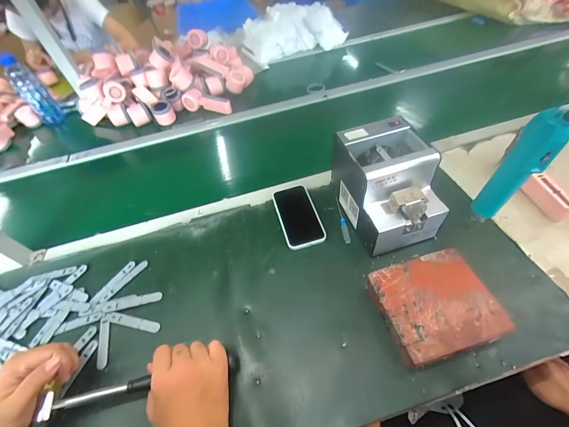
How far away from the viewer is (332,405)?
35.9 cm

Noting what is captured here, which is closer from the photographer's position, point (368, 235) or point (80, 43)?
point (368, 235)

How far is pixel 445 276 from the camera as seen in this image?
408 millimetres

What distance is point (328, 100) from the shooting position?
2.782 feet

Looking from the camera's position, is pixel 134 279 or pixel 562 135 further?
pixel 134 279

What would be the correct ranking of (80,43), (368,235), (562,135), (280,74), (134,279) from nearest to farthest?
1. (562,135)
2. (368,235)
3. (134,279)
4. (280,74)
5. (80,43)

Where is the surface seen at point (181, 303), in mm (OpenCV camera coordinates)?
(-173, 152, 463)

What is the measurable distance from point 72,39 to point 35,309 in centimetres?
128.9

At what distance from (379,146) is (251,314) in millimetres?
357

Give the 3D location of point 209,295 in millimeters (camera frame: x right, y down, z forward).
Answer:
(-129, 141, 470)

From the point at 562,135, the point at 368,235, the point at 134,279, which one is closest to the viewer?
the point at 562,135

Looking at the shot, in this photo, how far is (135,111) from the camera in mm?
831

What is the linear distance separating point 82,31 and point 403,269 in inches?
63.02

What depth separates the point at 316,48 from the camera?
1.097 meters

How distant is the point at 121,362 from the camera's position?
1.361 ft

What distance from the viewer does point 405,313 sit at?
378 millimetres

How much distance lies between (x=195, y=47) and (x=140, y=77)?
0.762 feet

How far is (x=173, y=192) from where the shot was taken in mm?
1019

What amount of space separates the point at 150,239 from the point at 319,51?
0.989 meters

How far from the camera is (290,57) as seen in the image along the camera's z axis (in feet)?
3.530

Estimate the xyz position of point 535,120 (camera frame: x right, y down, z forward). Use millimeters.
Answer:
(279, -103, 305)

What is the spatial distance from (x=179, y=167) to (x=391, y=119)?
2.357 ft

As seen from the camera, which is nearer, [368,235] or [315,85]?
[368,235]
